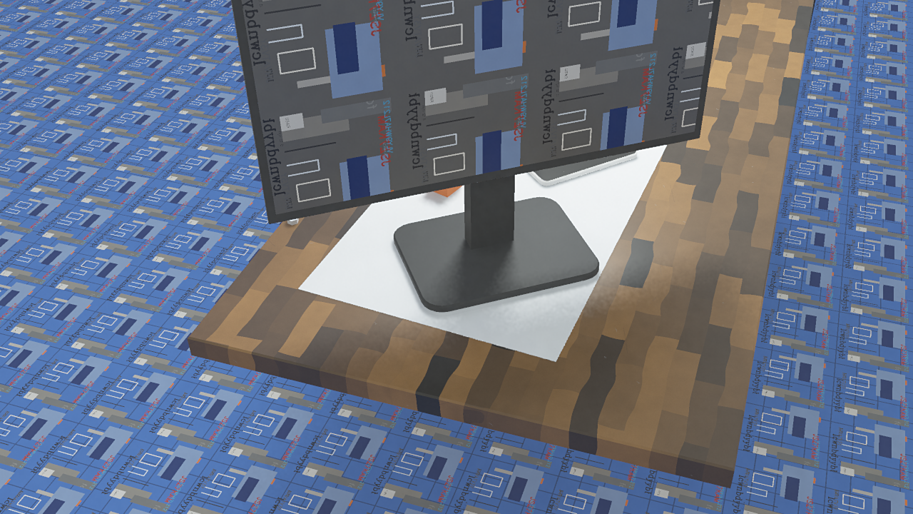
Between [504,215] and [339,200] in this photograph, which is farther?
[504,215]

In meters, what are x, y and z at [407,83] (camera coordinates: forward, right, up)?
(1.043, -0.051, 0.180)

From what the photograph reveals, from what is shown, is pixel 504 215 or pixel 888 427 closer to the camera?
pixel 504 215

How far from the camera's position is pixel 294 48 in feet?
3.218

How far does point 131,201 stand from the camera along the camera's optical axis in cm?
269.4

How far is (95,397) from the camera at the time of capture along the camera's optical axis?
2123 mm

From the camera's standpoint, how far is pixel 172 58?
335.3 centimetres

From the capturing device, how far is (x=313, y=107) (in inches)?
40.37

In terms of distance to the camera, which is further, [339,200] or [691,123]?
[691,123]

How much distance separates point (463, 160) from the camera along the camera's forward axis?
3.687 ft

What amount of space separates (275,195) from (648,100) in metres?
0.437

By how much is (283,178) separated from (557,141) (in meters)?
0.314

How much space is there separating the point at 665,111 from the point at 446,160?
26.9 cm

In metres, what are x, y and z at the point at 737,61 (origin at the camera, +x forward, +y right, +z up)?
(1.606, 0.450, 0.312)

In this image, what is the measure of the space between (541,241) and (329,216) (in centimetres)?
27.7

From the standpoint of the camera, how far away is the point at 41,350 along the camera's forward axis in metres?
2.242

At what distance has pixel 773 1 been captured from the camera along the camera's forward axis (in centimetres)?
178.2
